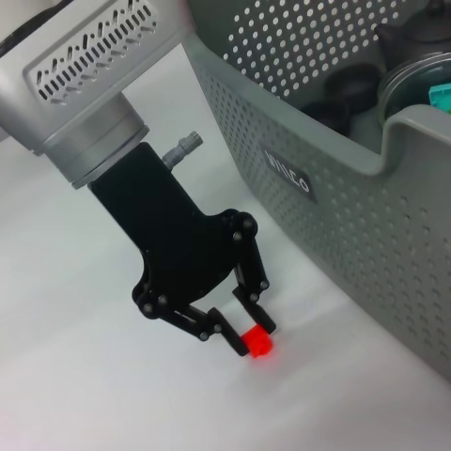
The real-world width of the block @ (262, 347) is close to 1.5 cm.
